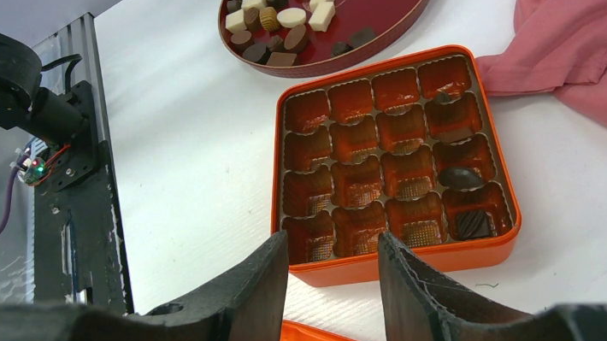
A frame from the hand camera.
gap between jaw tips and the orange tin at (371, 136)?
=> 0.210m
How far does the camera sit from the round dark-red plate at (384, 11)?
=> 0.440m
Estimate how far the round dark-red plate sits to the left or right of the gripper tips.
=> right by 0.059m
